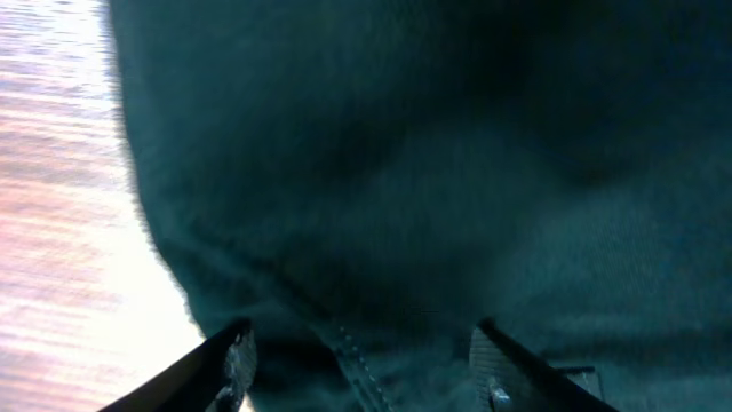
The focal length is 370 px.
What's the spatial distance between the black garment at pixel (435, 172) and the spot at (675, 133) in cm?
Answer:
5.3 cm
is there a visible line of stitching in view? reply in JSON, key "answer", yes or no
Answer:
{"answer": "yes"}
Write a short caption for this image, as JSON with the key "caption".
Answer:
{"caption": "Dark teal fabric with a stitched seam on a pale wood-grain surface, seen between two black gripper fingers"}
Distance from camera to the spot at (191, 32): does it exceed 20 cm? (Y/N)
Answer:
N
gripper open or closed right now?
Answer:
Open, fingers apart
